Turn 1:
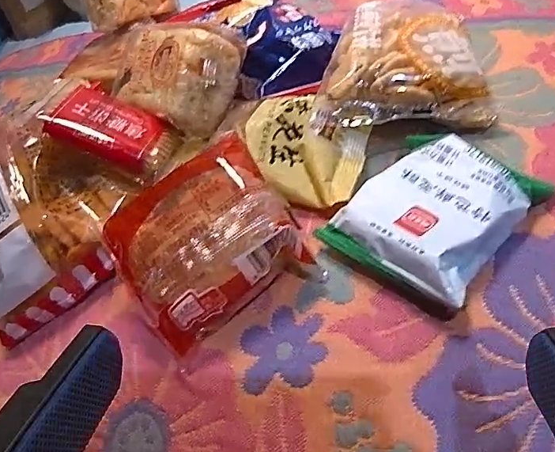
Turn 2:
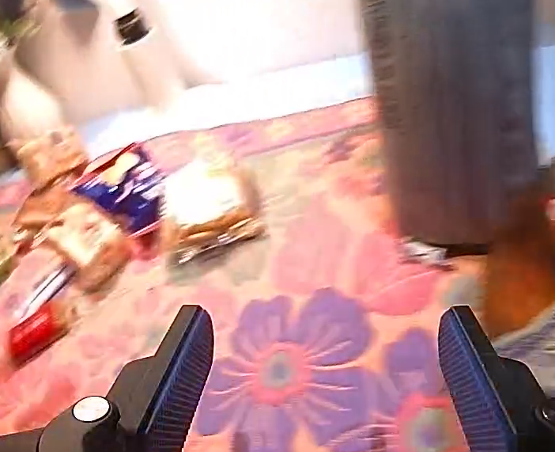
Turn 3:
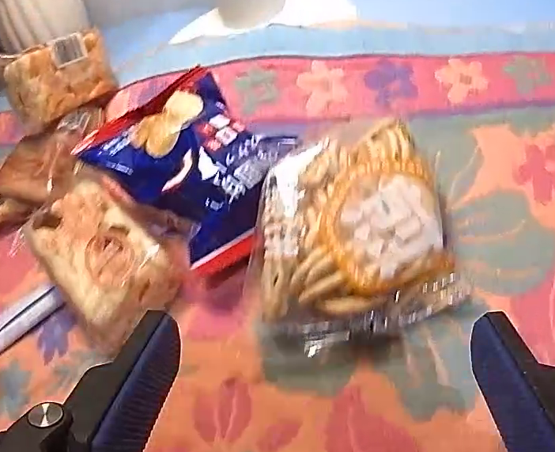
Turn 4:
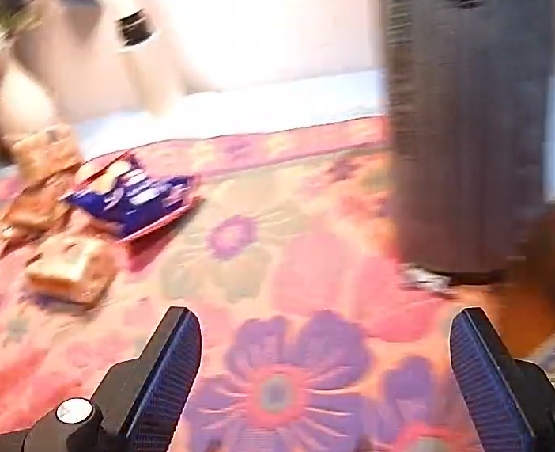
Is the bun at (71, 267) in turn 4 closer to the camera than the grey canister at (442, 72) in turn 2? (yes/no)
no
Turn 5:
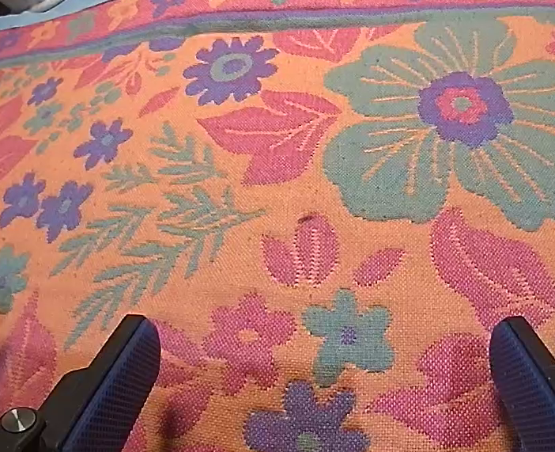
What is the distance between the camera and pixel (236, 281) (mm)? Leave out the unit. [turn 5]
156
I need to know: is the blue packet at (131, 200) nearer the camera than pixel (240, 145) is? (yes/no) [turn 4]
yes
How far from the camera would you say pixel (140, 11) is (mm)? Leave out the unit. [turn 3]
452
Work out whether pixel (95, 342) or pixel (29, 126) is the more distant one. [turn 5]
pixel (29, 126)
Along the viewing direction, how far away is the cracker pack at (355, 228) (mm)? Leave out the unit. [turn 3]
167
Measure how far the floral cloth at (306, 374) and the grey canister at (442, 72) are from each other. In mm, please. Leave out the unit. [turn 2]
177
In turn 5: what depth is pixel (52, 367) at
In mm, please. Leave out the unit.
146
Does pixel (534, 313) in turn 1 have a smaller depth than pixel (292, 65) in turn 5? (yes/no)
yes
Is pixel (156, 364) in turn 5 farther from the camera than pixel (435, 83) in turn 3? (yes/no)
no
